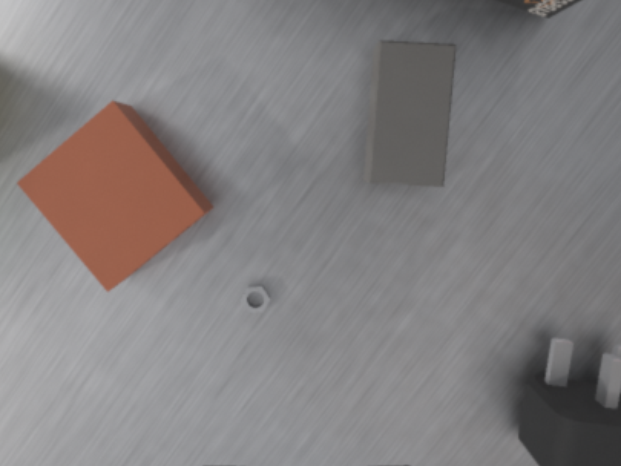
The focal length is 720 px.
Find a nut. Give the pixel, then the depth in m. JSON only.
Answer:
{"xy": [255, 307], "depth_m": 0.269}

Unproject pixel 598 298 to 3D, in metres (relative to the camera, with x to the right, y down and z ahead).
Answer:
(0.107, 0.024, 0.274)

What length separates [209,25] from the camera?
0.261 m

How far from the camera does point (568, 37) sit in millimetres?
263

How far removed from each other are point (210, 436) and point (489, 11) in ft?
0.623

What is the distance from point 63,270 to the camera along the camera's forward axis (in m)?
0.270

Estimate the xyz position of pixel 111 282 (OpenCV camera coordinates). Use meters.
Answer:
(-0.069, 0.017, 0.244)

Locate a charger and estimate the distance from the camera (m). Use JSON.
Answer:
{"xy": [595, 428], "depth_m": 0.235}

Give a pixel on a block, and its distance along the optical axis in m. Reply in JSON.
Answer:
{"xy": [115, 193], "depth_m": 0.241}

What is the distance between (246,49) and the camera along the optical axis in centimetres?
26.2

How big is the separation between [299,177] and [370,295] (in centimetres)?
5.2

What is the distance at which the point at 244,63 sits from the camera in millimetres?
263

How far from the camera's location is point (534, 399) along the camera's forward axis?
26.1cm

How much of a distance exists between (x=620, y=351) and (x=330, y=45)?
15.1 cm

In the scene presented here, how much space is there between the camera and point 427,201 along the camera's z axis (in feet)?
0.882

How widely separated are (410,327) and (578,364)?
6.5cm

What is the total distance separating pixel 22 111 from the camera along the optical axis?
263mm
